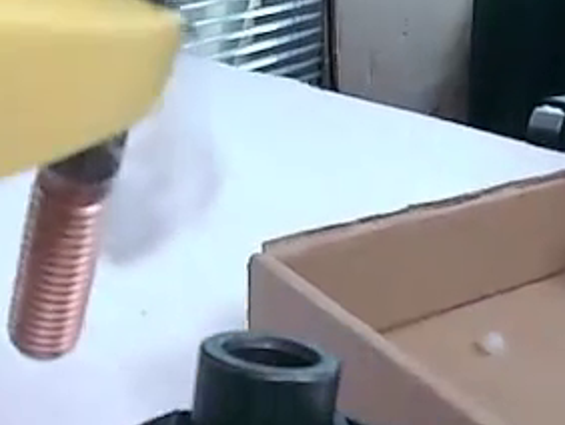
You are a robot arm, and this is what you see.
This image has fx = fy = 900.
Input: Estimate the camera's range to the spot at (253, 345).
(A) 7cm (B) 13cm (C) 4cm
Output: B
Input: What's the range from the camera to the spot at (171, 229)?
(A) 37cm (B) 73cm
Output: A
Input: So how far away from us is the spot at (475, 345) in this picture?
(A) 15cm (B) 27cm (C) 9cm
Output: B
